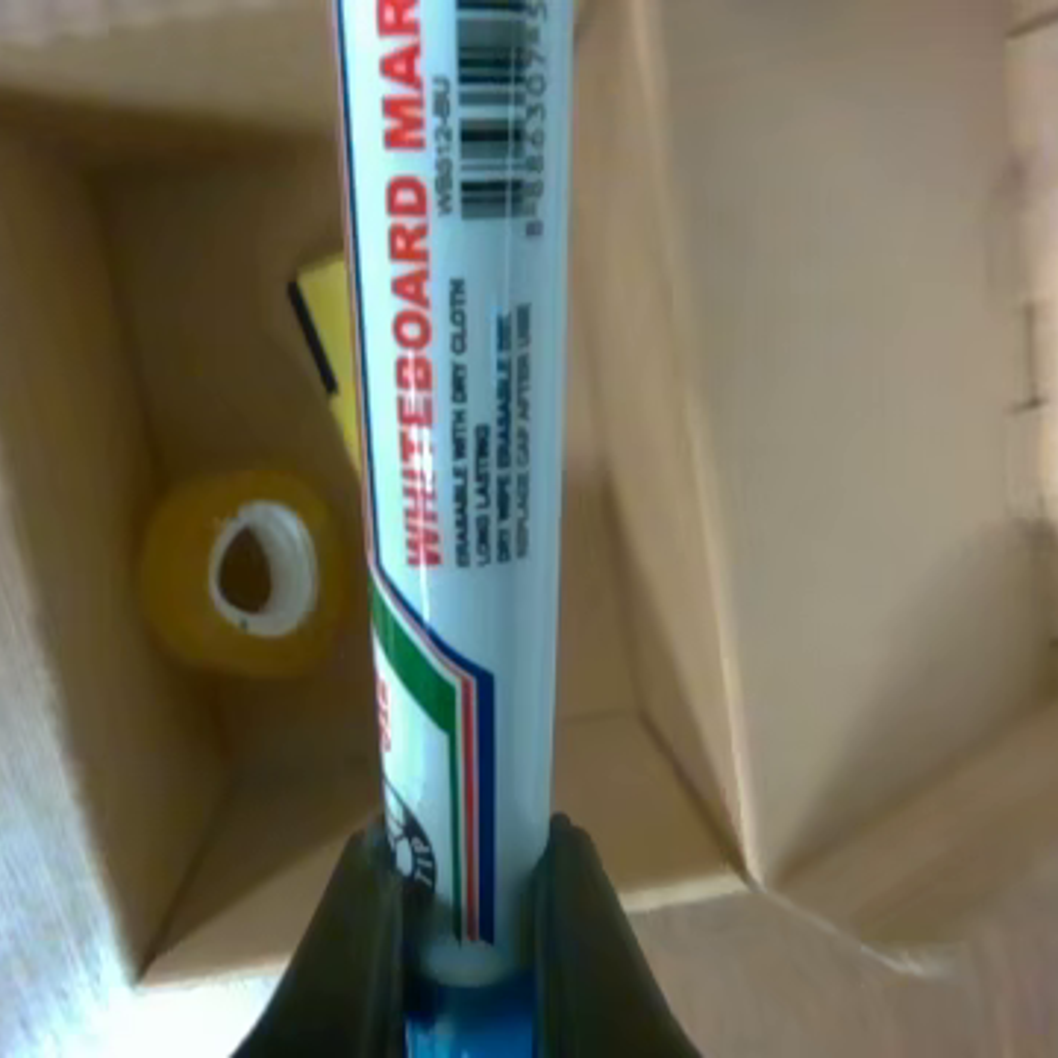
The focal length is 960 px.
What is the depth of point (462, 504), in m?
0.067
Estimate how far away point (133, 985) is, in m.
0.198
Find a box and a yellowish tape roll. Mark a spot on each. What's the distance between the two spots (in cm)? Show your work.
Box: pixel (886, 680), depth ≈ 22.3 cm
Yellowish tape roll: pixel (239, 562), depth ≈ 26.3 cm
Difference across the image ≈ 16.3 cm
Depth difference = 26.3 − 22.3 = 4.0 cm
Total distance = √(difference across the image² + depth difference²) = √(16.3² + 4.0²) = 16.8 cm
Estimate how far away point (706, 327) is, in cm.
18.5
